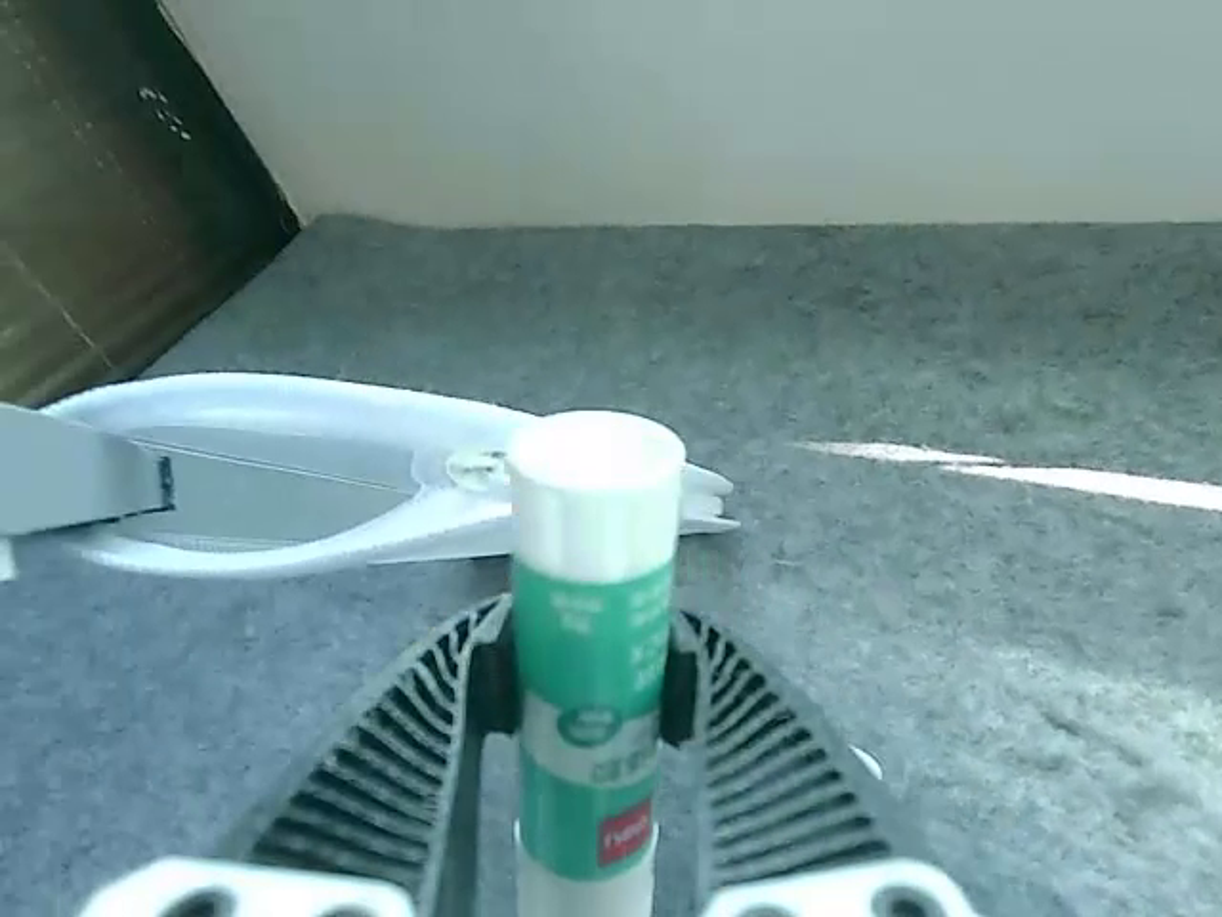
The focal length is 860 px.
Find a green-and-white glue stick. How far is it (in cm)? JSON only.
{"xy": [596, 476], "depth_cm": 10.4}
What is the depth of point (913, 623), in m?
0.285
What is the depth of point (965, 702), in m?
0.261
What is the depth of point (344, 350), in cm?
53.9
